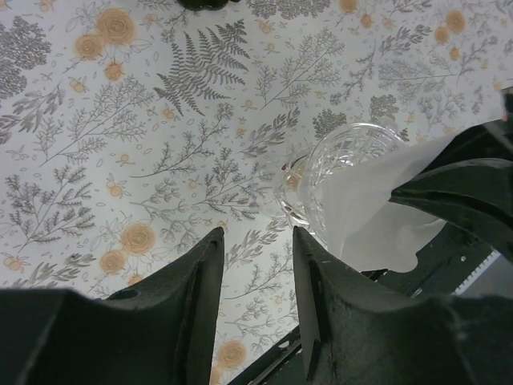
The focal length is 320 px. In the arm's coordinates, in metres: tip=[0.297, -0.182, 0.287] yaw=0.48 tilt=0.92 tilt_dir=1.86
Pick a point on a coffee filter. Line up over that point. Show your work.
Coffee filter: at (373, 212)
Where the gripper would land: (210, 214)
Offset right in the picture ≈ 0.091 m
Offset up in the picture ≈ 0.008 m
Picture right, in the arm's axes = (cos(yaw), sin(yaw)) = (cos(0.48), sin(0.48)) = (0.887, 0.462)
Picture up, in the arm's axes = (-sin(yaw), cos(yaw)) = (-0.462, 0.887)
Move = offset right × picture right + offset up × picture up = 0.091 × (0.887, 0.462) + 0.008 × (-0.462, 0.887) = (0.077, 0.049) m
New position = tip + move = (0.297, -0.182) + (0.077, 0.049) = (0.374, -0.133) m
Distance to move = √(0.077² + 0.049²) = 0.091 m
Already lined up (within 0.02 m)? 0.091 ≥ 0.02, so no
